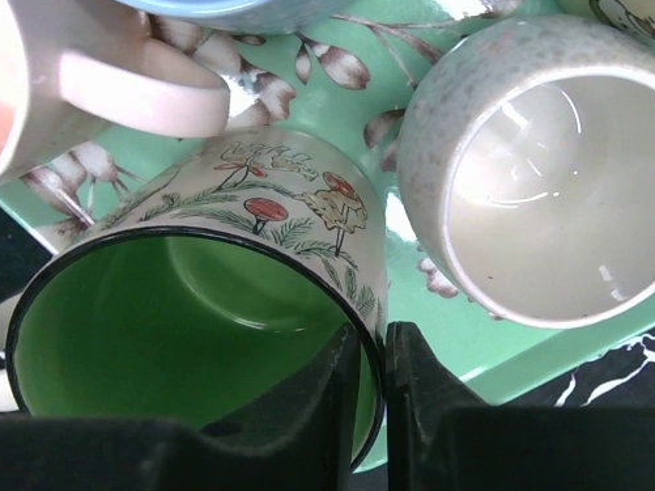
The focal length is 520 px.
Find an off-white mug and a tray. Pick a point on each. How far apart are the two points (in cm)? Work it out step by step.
Off-white mug: pixel (570, 189), depth ≈ 21.6 cm
Tray: pixel (570, 352), depth ≈ 26.3 cm
Gap in the image plane ≈ 7.8 cm
Depth gap = 26.3 - 21.6 = 4.7 cm
Total distance = √(gap in the image plane² + depth gap²) = √(7.8² + 4.7²) = 9.1 cm
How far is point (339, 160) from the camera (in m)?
0.205
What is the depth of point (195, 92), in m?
0.138
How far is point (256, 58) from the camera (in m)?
0.202
